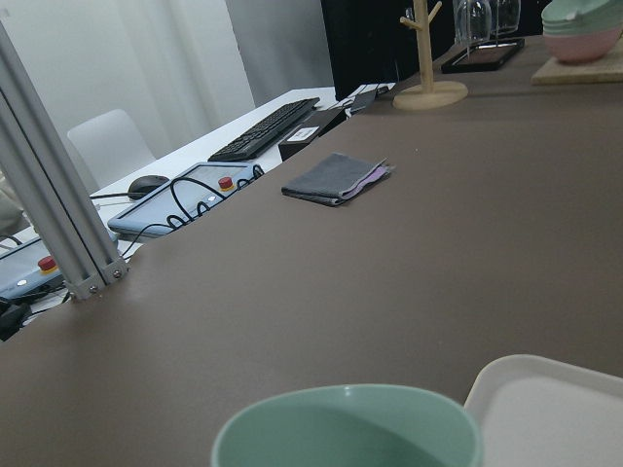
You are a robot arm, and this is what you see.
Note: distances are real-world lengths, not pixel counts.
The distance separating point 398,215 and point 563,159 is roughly 23 cm.
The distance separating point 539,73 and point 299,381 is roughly 79 cm.
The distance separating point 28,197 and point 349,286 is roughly 35 cm.
